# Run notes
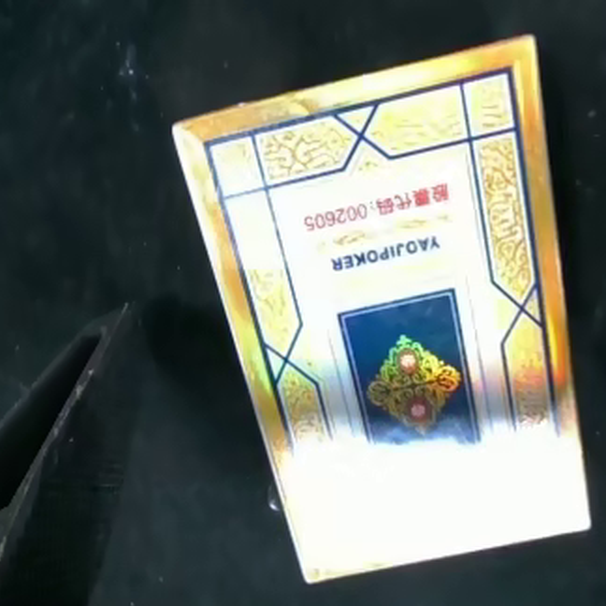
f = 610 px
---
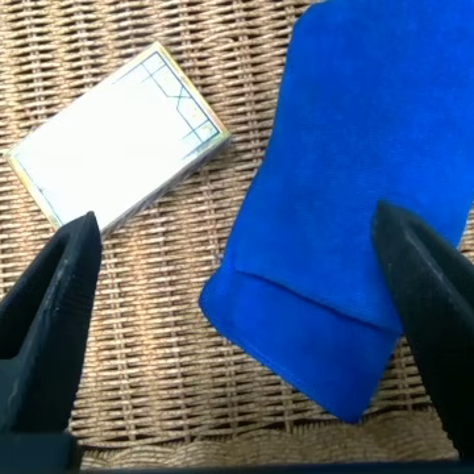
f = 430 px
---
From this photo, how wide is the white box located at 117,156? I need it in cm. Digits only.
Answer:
6.4
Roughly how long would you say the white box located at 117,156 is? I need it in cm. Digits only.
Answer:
9.7
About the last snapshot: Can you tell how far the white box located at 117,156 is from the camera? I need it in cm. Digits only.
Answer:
21.2
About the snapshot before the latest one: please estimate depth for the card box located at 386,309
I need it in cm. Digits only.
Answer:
11.2
